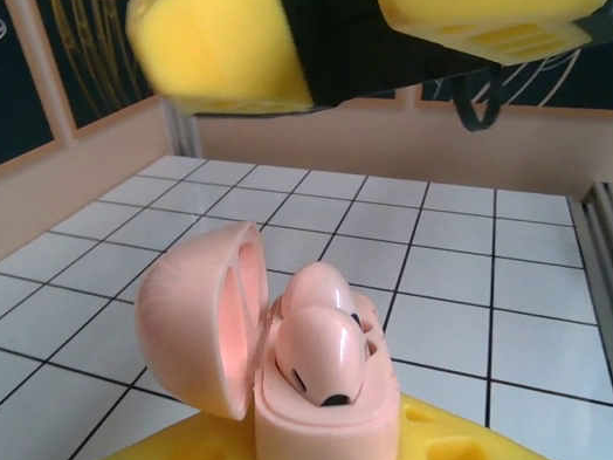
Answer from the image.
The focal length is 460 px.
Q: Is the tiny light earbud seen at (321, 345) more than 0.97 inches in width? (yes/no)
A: no
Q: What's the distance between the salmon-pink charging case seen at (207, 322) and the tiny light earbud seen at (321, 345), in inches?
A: about 0.6 inches
